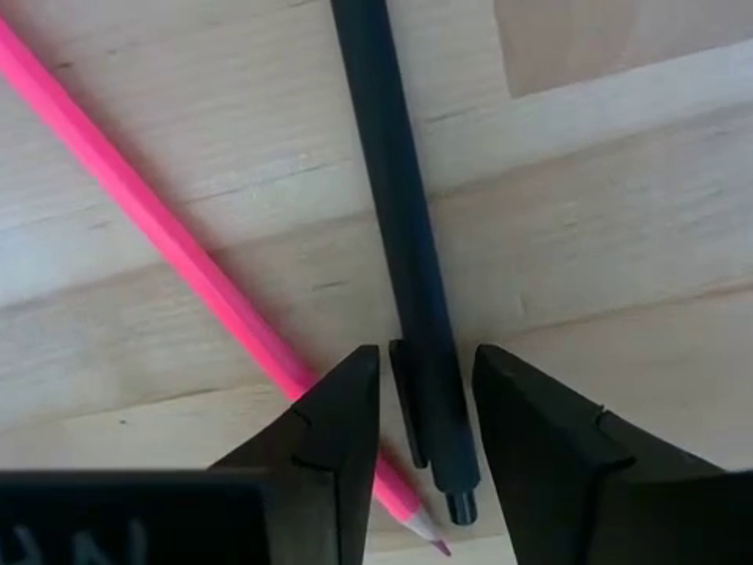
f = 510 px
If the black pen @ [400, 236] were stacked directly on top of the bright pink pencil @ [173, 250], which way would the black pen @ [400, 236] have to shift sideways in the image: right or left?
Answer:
left
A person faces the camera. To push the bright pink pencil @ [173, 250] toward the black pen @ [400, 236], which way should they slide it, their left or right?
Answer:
left
